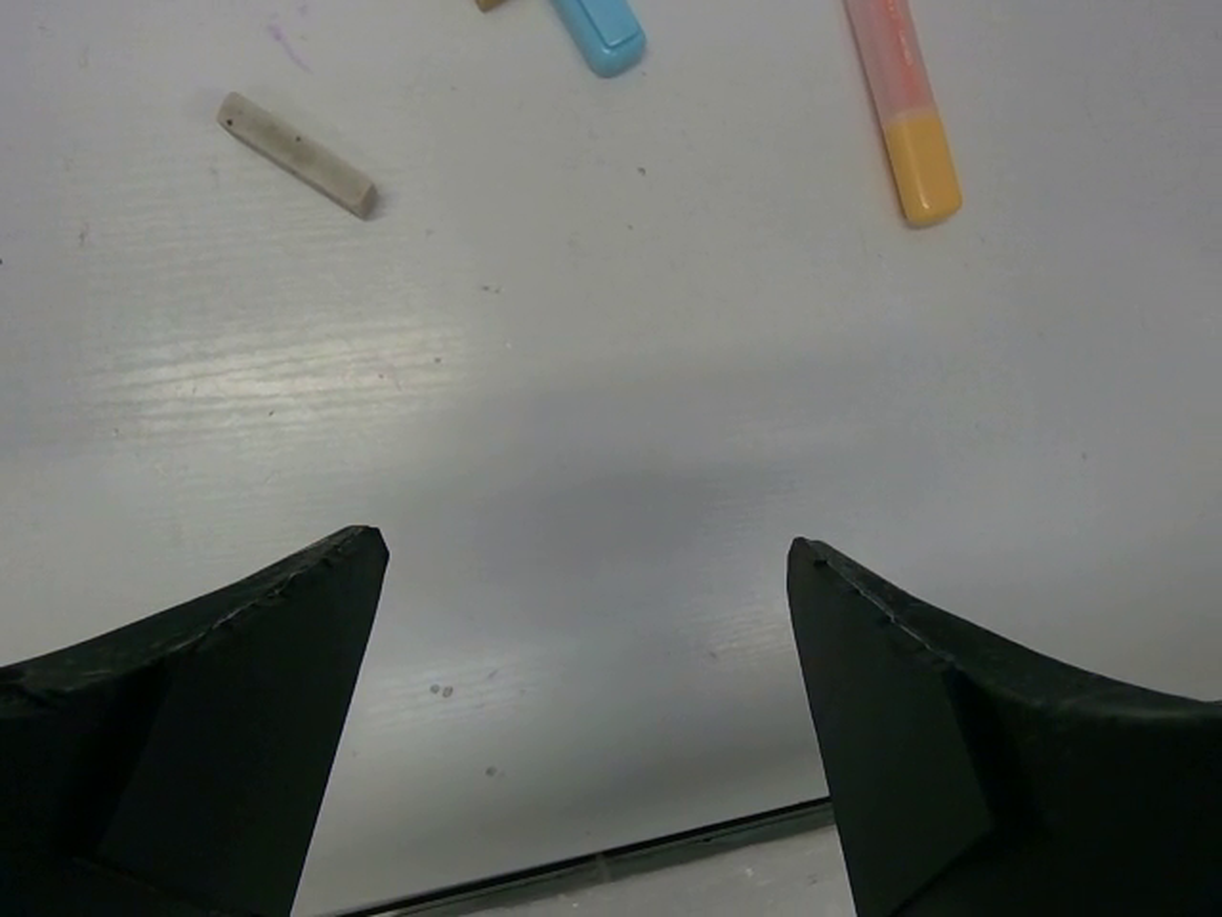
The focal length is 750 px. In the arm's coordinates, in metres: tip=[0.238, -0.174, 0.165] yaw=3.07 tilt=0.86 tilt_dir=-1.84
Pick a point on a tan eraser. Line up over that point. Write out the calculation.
Tan eraser: pixel (308, 161)
Where the gripper would land: (509, 491)
Offset right in the picture: about -0.075 m
Offset up in the picture: about 0.120 m
Picture right, in the arm's axes = (cos(yaw), sin(yaw)) = (cos(3.07), sin(3.07)) = (-0.997, 0.072)
Picture up, in the arm's axes = (-sin(yaw), cos(yaw)) = (-0.072, -0.997)
Move = offset right * picture right + offset up * picture up = -0.075 * (-0.997, 0.072) + 0.120 * (-0.072, -0.997) = (0.066, -0.125) m
New position = tip + move = (0.238, -0.174) + (0.066, -0.125) = (0.304, -0.299) m
Length of the move = sqrt(0.066^2 + (-0.125)^2) = 0.141 m
Lined up before moving (within 0.02 m)? 0.141 >= 0.02, so no
